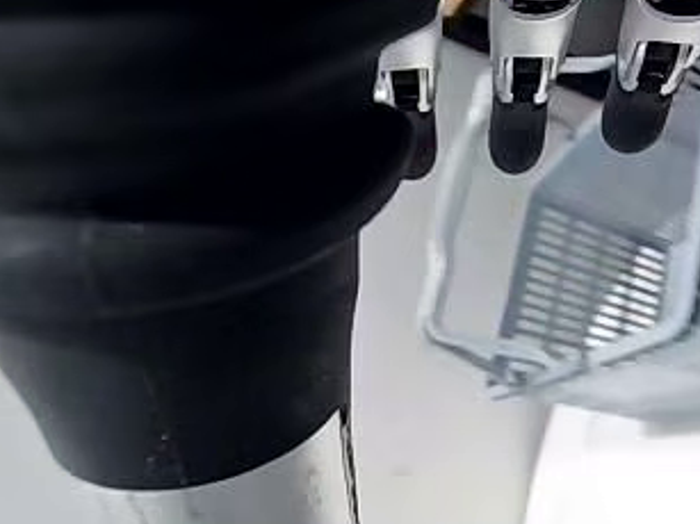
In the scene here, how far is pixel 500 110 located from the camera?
206 mm

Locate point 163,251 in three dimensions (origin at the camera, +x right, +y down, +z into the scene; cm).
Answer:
(-1.6, -0.1, 6.0)

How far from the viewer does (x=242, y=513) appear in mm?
73

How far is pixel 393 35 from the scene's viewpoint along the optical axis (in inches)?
2.45

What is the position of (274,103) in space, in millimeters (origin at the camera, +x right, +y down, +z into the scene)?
(-6, -13, 58)

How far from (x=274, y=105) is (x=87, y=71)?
1.4 centimetres

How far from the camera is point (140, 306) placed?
0.062 meters

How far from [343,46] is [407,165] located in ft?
0.054

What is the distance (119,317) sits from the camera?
62 mm

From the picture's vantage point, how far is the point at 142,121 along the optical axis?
5.5 centimetres

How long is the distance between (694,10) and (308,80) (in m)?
0.125

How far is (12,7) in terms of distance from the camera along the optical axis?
0.050 m

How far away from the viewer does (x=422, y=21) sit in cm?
6.4

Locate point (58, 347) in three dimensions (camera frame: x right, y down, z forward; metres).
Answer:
(-0.026, 0.008, 0.065)

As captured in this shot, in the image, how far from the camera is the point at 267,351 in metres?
0.068
